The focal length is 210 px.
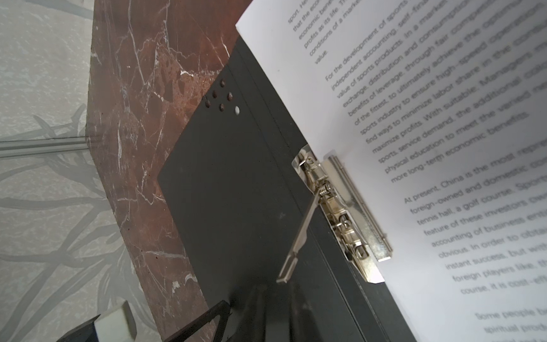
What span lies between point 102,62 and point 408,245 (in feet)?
1.805

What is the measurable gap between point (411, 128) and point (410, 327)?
0.116 meters

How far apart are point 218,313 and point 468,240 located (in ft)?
0.874

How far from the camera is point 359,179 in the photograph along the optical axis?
0.447 feet

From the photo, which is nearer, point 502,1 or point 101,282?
point 502,1

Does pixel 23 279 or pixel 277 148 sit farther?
pixel 23 279

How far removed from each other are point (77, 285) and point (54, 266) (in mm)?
69

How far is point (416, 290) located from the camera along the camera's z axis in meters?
0.128

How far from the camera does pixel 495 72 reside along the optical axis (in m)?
0.092

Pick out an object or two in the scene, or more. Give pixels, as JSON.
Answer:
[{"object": "raised clip lever", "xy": [302, 229]}]

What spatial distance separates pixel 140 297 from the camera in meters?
0.591

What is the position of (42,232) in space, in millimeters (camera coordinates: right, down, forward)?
(-576, 143, 537)

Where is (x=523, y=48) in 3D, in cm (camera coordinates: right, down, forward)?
(10.0, -4.6, 8.6)

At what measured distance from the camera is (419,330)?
131 mm

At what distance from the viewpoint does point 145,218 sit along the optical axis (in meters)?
0.419

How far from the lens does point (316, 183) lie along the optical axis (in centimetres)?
15.2

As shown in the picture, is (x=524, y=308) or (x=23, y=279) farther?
(x=23, y=279)

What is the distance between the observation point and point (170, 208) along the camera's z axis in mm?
335
